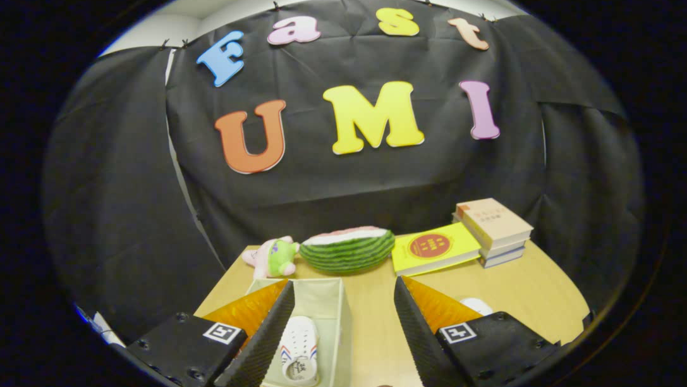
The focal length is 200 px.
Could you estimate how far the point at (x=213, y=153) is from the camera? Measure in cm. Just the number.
75.8

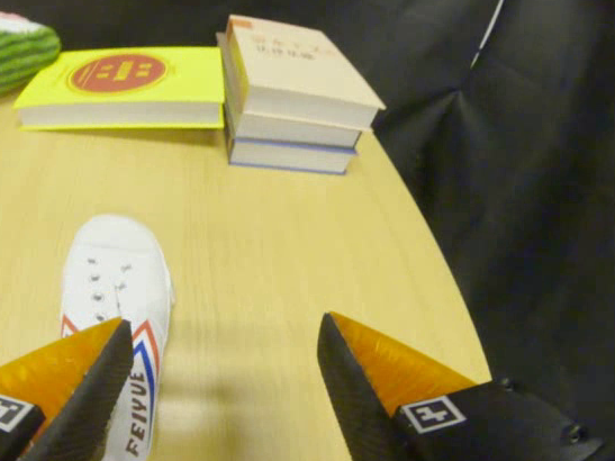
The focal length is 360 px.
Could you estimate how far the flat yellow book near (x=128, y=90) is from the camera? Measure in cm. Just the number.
37.3

